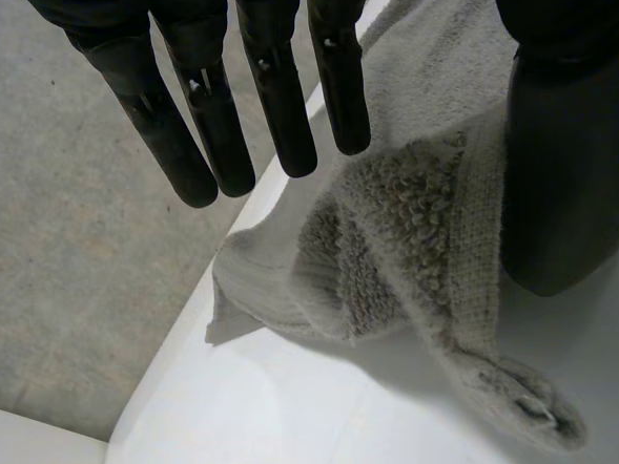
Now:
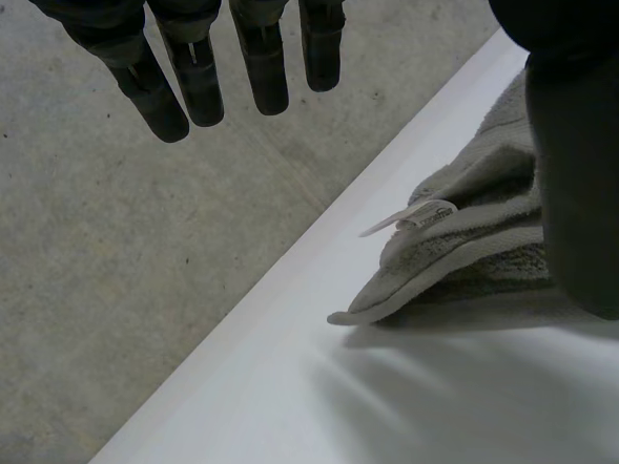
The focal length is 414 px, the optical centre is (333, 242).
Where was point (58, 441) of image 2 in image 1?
[97, 387]
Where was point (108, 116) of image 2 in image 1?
[53, 82]
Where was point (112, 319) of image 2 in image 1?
[114, 275]
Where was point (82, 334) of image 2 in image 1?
[91, 293]
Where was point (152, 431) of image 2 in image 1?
[176, 354]
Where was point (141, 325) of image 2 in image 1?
[142, 275]
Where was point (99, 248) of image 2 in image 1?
[83, 212]
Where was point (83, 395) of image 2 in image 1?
[107, 345]
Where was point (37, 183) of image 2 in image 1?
[5, 162]
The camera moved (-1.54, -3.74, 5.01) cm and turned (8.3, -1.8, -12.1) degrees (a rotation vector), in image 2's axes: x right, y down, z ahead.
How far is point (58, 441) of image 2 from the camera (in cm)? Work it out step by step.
Same point in image 1: (97, 387)
Lens distortion: small
Corrected for the turn = (97, 387) rotated by (-8.3, 1.8, 12.1) degrees = (69, 399)
Disparity in y = 399 − 441 = -42 px
Pixels from centre = 399 − 242 = 157 px
Depth = (focal length × move down − pixels from centre × move ahead) ÷ disparity = (414 × (-3.74) − 157 × 5.01) ÷ (-42) = (-1548.36 − 786.57) ÷ (-42) = -2334.93 ÷ (-42) = 55.6 cm
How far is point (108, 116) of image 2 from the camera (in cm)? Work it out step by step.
Same point in image 1: (53, 82)
Lens distortion: small
Corrected for the turn = (53, 82) rotated by (-8.3, 1.8, 12.1) degrees = (116, 101)
Disparity in y = 101 − 116 = -15 px
Pixels from centre = 101 − 242 = -141 px
Depth = (focal length × move down − pixels from centre × move ahead) ÷ disparity = (414 × (-3.74) − (-141) × 5.01) ÷ (-15) = (-1548.36 − (-706.41)) ÷ (-15) = -841.95 ÷ (-15) = 56.1 cm
